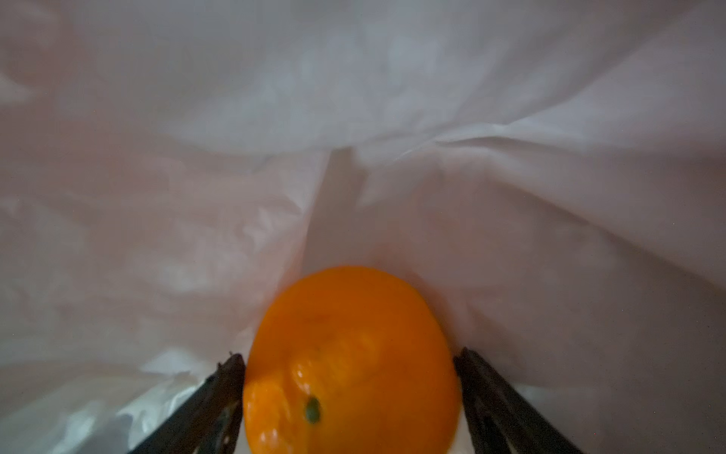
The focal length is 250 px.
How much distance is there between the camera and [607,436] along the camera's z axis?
0.07 metres

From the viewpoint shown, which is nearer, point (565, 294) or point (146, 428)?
point (565, 294)

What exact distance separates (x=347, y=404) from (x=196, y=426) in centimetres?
3.9

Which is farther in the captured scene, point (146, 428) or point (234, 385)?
point (146, 428)

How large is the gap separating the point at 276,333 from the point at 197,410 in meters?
0.03

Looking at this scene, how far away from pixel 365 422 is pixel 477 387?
0.04 metres

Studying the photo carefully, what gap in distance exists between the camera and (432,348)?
86 mm

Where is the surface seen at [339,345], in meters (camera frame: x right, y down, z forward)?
(-0.005, 0.036, 0.079)

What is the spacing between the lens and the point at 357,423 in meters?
0.07

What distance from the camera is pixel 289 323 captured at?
0.09 m

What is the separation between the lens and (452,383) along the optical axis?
8.5cm

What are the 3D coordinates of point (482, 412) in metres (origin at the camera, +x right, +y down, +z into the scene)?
(0.041, 0.058, 0.082)

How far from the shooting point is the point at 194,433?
0.211 ft

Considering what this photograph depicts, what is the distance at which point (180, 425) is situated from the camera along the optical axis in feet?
0.20

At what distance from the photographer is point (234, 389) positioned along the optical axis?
0.08 metres

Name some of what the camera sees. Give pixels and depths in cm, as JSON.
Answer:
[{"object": "orange fruit", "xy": [354, 354], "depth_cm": 7.8}]

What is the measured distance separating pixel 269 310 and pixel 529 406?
0.09m
